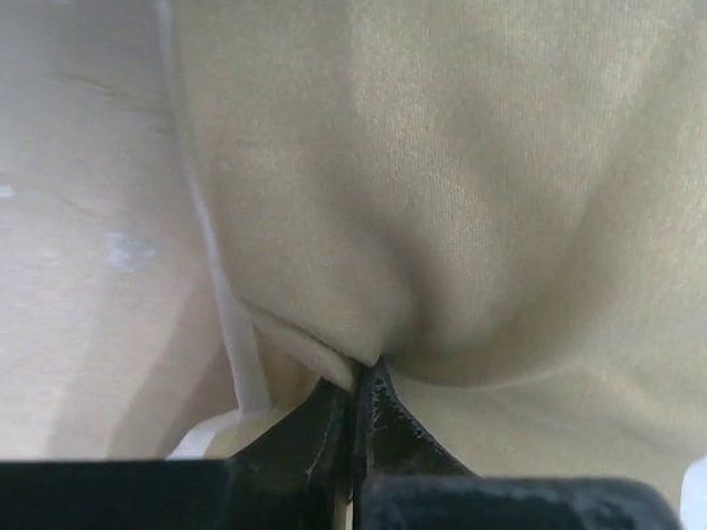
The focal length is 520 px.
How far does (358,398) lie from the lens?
114 mm

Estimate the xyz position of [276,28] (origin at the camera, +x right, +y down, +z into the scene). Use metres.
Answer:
(-0.018, -0.056, 0.125)

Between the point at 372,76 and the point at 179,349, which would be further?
the point at 179,349

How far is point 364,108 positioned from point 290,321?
58 millimetres

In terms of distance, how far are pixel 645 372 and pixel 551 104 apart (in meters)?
0.10

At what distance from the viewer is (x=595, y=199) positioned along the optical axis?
0.14 metres

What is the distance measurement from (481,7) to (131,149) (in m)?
0.13

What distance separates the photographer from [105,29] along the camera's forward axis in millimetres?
173

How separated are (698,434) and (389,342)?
0.14m

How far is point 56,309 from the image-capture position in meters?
0.20

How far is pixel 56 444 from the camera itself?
0.698 feet

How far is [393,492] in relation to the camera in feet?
0.10

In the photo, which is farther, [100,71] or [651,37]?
[100,71]

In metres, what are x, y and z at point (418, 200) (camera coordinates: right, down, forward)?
(0.017, -0.017, 0.135)

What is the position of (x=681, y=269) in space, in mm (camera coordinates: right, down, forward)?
(93, 1, 141)

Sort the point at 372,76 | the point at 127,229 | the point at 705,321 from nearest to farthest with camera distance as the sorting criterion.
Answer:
the point at 372,76, the point at 705,321, the point at 127,229

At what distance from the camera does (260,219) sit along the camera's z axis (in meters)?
0.14

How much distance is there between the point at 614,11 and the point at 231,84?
9.8cm

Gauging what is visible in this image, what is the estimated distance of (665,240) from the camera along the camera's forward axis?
5.46 inches

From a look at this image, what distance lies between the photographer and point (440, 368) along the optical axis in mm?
158

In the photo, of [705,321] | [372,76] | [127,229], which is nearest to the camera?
[372,76]

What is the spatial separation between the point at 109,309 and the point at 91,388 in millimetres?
35

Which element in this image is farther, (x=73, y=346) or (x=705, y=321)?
(x=73, y=346)
